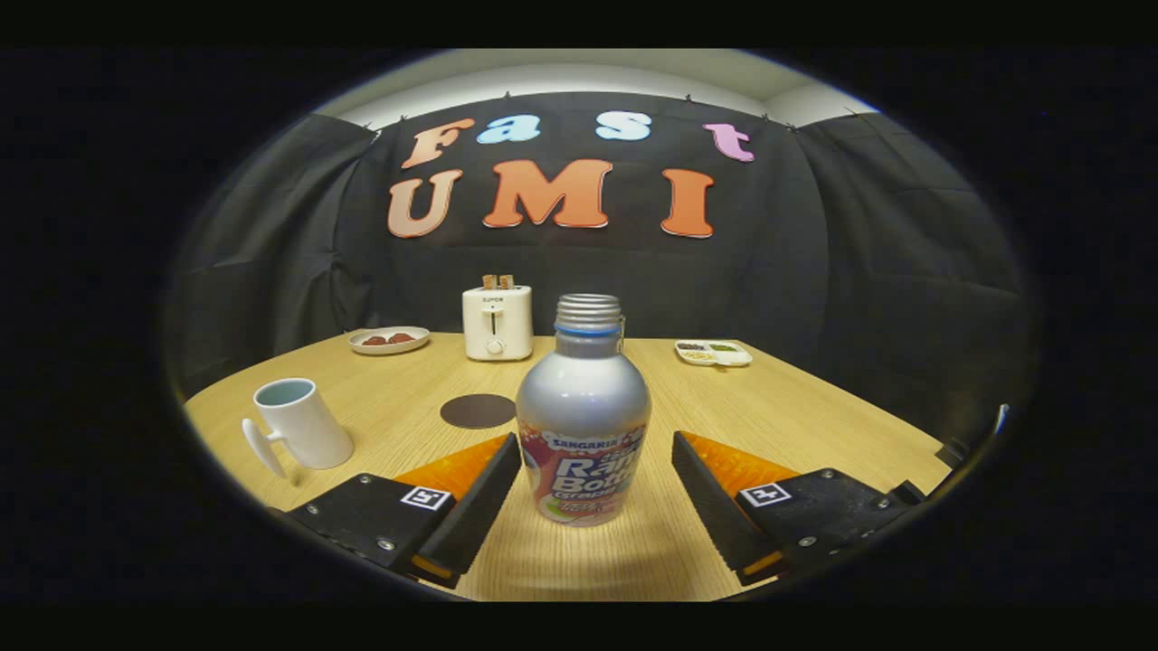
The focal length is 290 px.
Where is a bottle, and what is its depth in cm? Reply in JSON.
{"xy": [584, 400], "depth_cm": 13.0}
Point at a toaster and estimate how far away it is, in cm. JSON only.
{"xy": [496, 308], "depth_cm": 57.4}
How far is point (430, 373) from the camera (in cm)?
48.0
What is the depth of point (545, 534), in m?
0.159
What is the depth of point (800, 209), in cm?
74.5
